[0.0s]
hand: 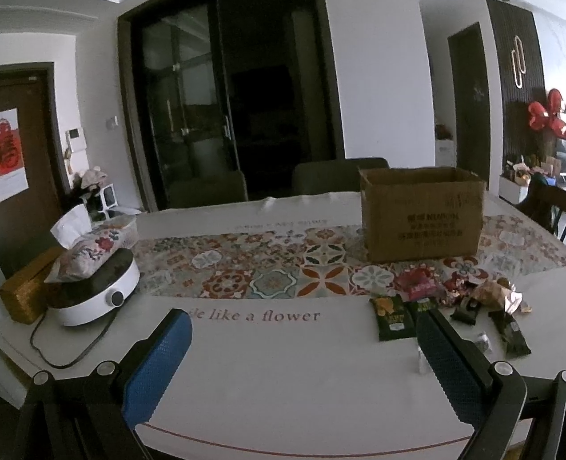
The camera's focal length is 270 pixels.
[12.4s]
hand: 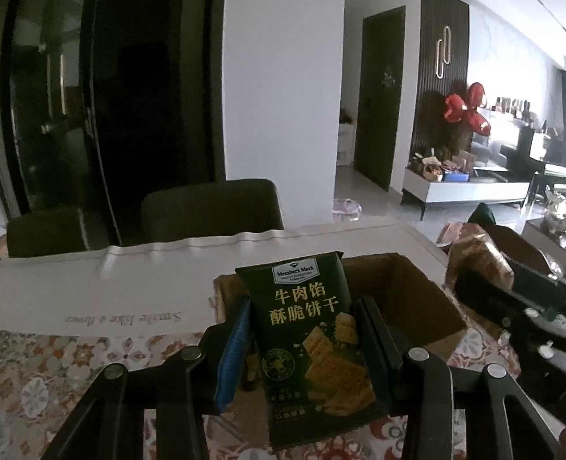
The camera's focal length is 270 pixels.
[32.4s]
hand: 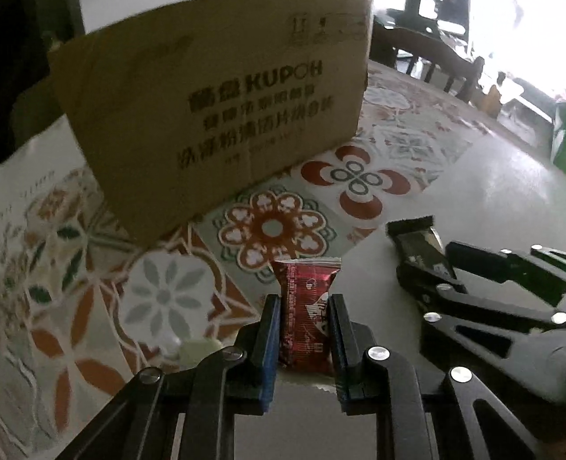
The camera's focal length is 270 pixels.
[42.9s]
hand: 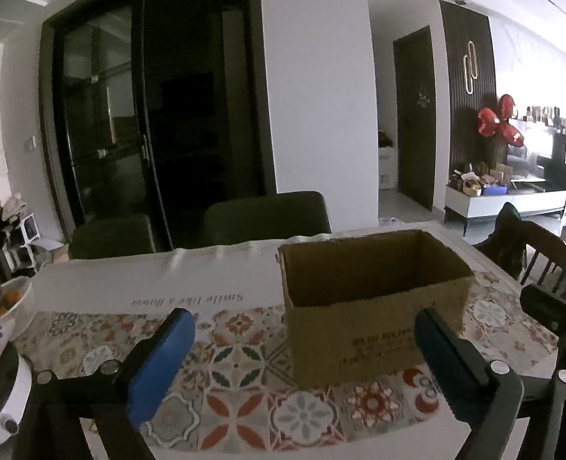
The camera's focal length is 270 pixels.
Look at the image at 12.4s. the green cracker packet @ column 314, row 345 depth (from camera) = 11 cm
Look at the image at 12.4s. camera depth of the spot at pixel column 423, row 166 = 215 cm
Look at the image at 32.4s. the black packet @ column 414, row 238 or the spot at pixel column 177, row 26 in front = The spot at pixel column 177, row 26
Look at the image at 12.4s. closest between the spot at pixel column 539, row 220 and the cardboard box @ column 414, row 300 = The cardboard box @ column 414, row 300
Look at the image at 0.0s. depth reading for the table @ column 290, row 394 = 27 cm
